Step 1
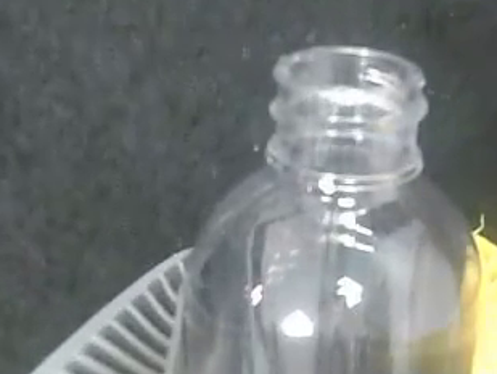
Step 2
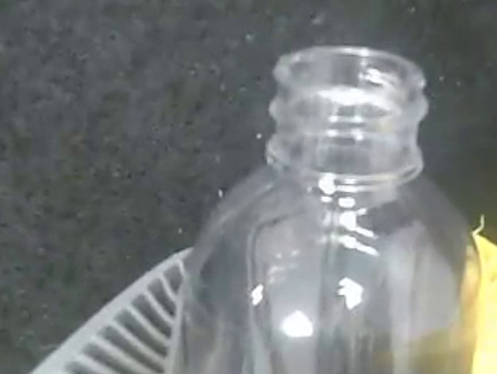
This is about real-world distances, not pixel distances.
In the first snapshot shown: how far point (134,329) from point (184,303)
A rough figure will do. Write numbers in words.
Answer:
One centimetre
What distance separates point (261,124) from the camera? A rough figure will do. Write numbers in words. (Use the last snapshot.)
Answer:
Thirteen centimetres
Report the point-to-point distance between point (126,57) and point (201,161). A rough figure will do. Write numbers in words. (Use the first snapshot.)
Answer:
Two centimetres
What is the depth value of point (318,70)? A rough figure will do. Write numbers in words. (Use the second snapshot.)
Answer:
Twelve centimetres
